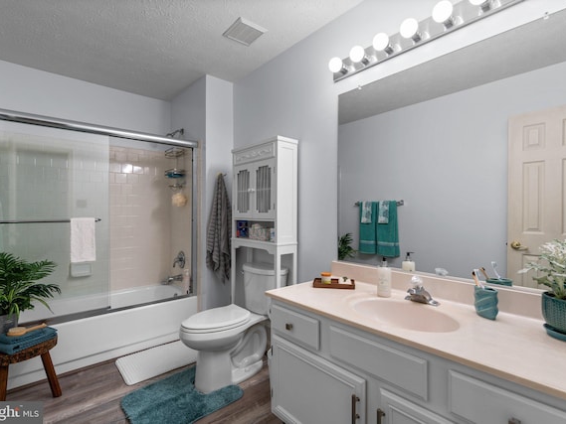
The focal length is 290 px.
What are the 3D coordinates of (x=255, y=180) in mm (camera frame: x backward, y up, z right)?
(-2235, 244, -211)

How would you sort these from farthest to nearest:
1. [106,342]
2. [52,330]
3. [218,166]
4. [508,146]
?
[218,166]
[106,342]
[52,330]
[508,146]

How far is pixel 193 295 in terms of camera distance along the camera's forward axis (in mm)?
2788

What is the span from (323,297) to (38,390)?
78.0 inches

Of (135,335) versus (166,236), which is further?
(166,236)

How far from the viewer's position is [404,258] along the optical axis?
5.01 feet

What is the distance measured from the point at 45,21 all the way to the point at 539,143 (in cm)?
297

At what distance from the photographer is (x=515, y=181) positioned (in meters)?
1.15

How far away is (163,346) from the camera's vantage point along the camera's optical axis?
250cm

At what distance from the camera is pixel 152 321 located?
252 centimetres

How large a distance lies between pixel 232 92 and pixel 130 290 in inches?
88.4

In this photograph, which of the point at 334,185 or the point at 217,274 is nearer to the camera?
the point at 334,185

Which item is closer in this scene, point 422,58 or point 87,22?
point 422,58

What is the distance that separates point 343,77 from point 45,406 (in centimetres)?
269

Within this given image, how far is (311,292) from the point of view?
151 cm

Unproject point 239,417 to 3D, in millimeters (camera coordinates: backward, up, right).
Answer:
(-1618, -1141, -240)

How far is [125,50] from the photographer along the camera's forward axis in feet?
7.85

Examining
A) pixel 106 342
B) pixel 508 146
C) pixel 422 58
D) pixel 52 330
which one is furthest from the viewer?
pixel 106 342

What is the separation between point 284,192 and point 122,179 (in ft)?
6.40

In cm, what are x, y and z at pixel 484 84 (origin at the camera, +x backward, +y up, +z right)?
(-125, 56, 89)

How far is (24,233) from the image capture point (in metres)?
2.50

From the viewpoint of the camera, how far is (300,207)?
2.16m

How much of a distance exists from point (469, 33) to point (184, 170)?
2570mm
